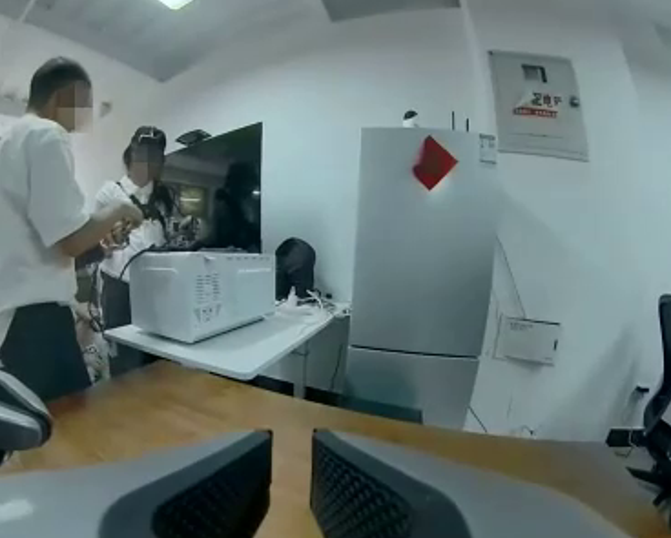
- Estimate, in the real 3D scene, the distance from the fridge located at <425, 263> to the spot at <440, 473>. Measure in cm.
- Best guess: 98.5 cm.
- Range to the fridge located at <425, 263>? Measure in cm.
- The depth is 100.6 cm.
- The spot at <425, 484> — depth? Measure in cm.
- Looks like 6.3 cm.
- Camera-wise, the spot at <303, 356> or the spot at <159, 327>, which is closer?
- The spot at <159, 327>.
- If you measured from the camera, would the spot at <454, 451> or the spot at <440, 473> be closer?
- The spot at <440, 473> sits closer.
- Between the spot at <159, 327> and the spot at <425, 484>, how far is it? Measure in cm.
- Just about 83.0 cm.
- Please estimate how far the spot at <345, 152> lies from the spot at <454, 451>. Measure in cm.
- The distance is about 154.2 cm.
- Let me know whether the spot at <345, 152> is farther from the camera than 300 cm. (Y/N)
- N
